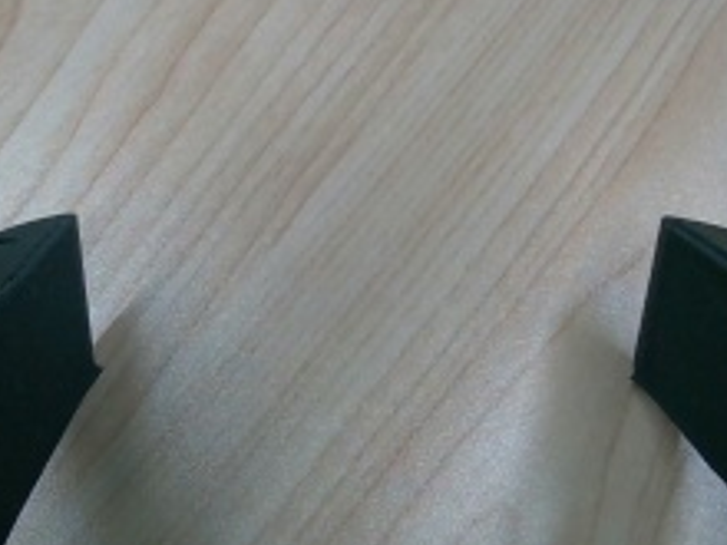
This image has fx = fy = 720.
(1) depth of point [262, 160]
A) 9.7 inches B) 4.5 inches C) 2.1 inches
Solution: B) 4.5 inches
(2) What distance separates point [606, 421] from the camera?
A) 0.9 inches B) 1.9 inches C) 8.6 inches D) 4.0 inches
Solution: D) 4.0 inches
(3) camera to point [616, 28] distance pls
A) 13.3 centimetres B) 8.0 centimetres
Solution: A) 13.3 centimetres
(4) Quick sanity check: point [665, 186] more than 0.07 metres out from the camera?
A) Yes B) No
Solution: A) Yes
